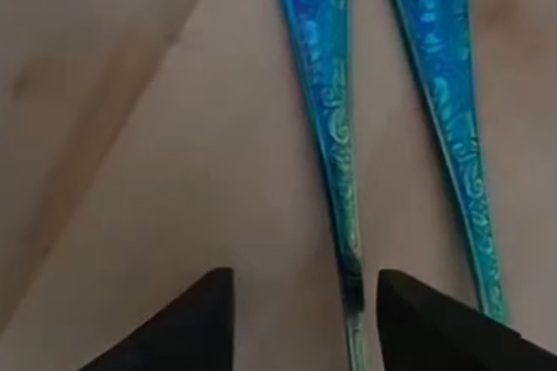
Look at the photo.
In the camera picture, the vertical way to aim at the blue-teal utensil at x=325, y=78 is up.
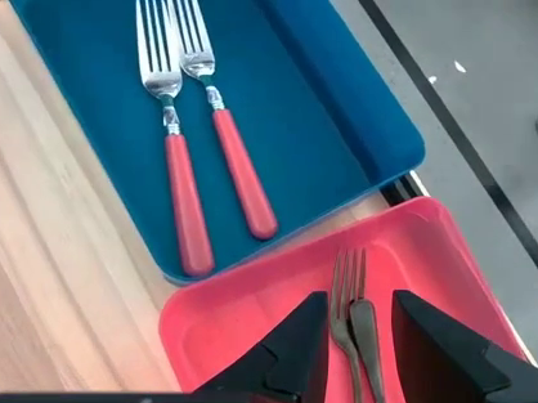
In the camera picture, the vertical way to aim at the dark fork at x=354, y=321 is down.
